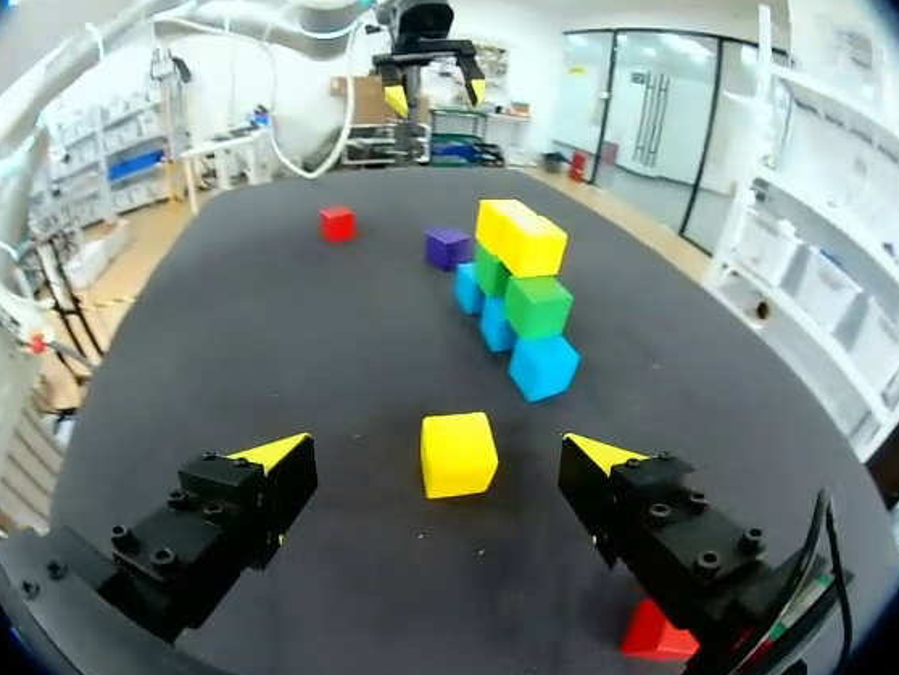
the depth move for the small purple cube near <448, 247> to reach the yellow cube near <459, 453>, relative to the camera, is closer
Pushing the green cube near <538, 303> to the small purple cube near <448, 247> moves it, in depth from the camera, farther
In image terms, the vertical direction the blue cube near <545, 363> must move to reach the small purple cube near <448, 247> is up.
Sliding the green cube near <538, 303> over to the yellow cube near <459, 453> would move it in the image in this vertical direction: down.
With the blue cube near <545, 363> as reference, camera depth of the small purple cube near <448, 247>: farther.
